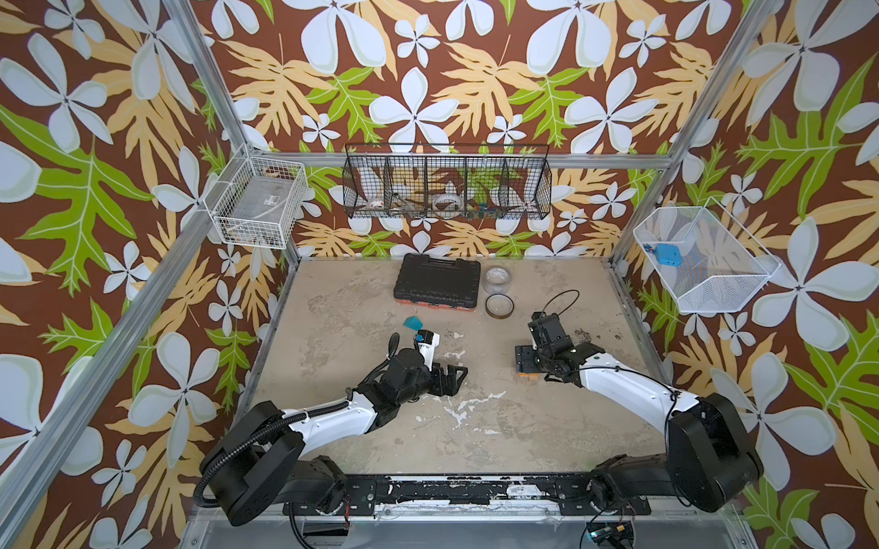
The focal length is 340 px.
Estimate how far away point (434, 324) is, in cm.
105.1
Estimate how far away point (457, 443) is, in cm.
83.3
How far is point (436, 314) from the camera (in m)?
1.076
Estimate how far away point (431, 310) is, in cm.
108.1
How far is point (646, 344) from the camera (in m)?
1.045
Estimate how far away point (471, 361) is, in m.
0.968
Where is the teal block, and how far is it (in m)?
(412, 322), 1.031 m
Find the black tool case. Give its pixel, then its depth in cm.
(450, 284), 108.7 cm
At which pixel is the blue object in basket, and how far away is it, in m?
(667, 254), 0.873 m
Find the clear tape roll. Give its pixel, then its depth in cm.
(497, 279), 116.4 cm
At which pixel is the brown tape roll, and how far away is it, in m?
(498, 306), 1.093 m
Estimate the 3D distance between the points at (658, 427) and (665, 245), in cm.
60.5
